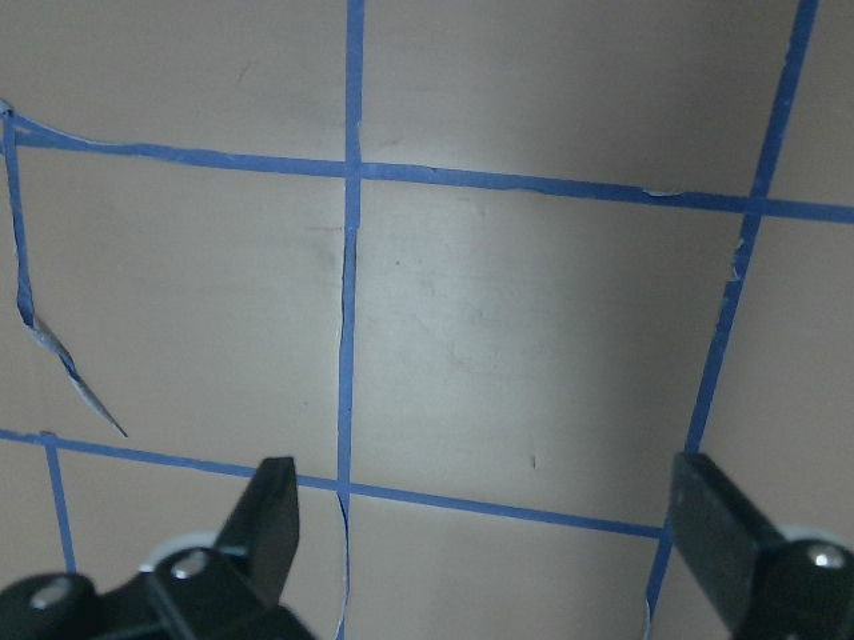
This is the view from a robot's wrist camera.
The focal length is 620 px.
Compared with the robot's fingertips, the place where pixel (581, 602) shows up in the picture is lower.
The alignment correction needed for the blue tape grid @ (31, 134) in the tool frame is 11.2in left and 4.1in up.
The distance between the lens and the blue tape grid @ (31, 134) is 16.0in.
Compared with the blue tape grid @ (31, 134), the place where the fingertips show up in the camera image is lower.
